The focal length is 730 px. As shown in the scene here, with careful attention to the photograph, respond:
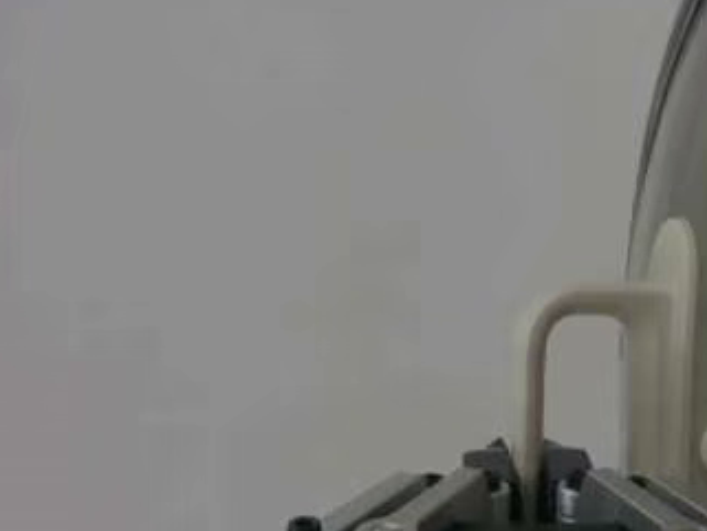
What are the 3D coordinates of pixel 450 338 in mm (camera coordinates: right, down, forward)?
(67, 50, 494)

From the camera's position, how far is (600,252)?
1.585 feet

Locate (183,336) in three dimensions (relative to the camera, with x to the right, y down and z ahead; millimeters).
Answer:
(-111, 48, 521)

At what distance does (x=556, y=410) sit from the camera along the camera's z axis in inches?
18.95

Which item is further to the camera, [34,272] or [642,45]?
[34,272]

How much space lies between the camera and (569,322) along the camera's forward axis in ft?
1.591

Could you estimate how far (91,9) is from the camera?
52.3 centimetres

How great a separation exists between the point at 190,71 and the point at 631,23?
1.007 feet

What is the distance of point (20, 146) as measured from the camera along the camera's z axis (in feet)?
1.753

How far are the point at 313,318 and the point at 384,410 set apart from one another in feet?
0.260

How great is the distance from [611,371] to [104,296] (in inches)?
13.72

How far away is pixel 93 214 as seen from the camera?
20.84 inches

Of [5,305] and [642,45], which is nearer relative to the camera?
[642,45]

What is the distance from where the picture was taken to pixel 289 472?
502mm

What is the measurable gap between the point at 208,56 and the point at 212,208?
0.338ft

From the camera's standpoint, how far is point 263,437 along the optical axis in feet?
1.663

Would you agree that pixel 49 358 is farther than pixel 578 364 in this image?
Yes

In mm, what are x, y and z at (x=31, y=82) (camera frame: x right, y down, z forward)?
(-210, -121, 533)

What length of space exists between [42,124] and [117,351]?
0.523 ft

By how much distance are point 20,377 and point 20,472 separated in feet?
0.206

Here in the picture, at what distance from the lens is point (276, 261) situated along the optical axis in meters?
0.516
